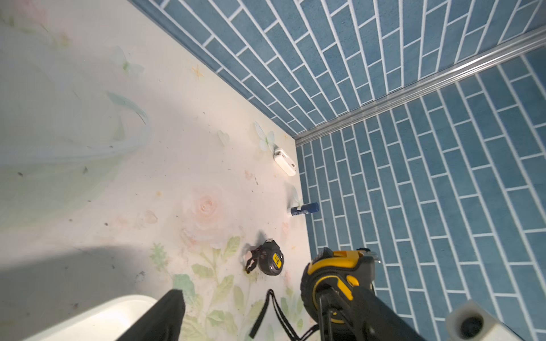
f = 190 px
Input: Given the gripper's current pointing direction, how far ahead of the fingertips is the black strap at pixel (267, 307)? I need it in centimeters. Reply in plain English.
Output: The black strap at pixel (267, 307) lies ahead of the gripper tips, along the gripper axis, by 20.2cm.
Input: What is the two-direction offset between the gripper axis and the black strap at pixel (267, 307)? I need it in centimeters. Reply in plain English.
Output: Getting the TCP in line with the black strap at pixel (267, 307) takes 0.2cm to the right and 33.9cm down.
